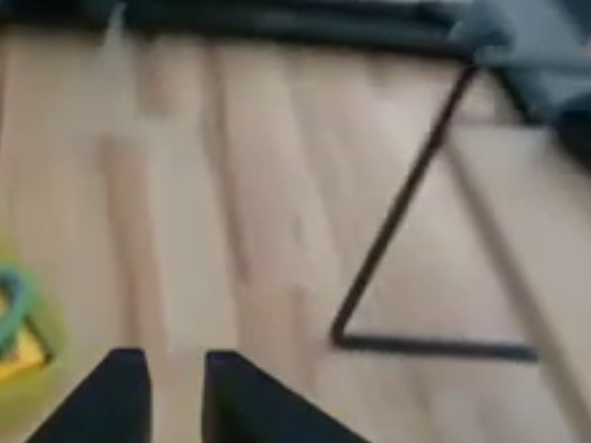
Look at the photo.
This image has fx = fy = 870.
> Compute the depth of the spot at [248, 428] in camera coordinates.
~0.085 m.
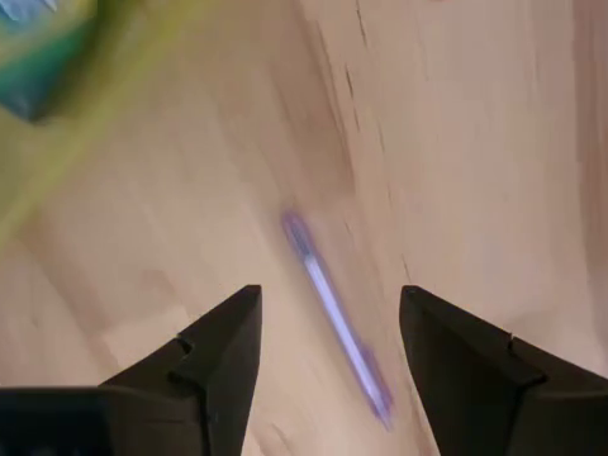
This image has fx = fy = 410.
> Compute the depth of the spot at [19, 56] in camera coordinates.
~0.122 m.
